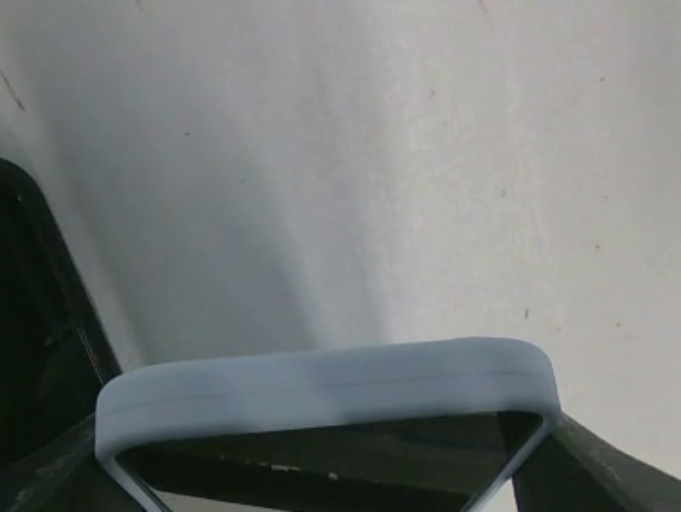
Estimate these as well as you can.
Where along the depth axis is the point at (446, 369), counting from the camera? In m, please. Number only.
0.105
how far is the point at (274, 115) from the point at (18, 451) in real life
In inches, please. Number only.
4.9
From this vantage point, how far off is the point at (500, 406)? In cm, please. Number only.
10.4
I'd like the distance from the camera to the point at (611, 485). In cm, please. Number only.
9.1
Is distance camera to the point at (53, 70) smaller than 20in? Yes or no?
yes
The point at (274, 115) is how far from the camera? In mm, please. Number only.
206
